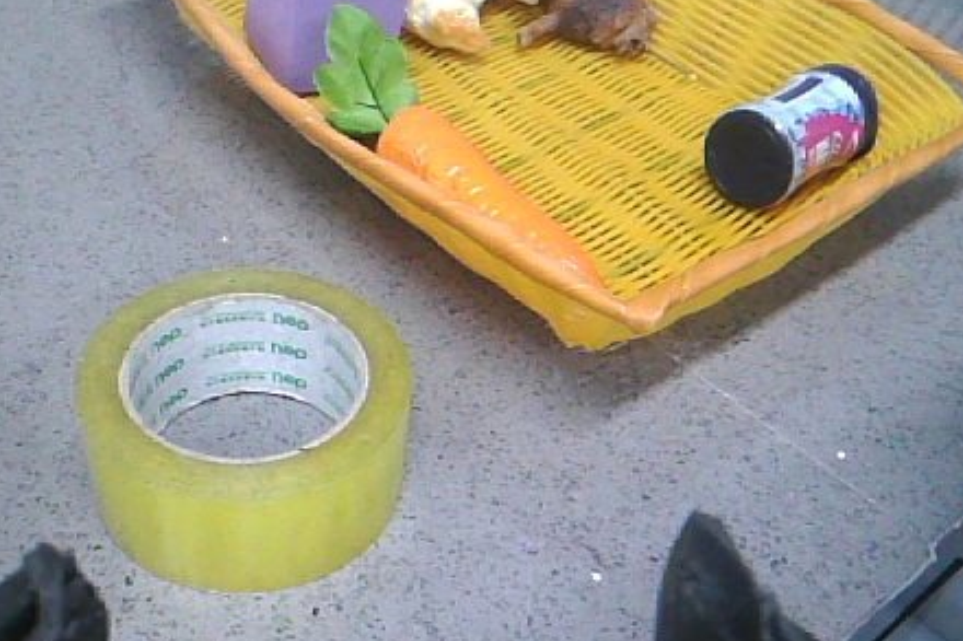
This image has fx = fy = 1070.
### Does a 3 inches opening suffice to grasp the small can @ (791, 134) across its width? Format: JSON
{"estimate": true}

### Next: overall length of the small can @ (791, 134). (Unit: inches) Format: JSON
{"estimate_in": 3.4}

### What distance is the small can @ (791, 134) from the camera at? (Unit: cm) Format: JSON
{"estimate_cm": 47.7}

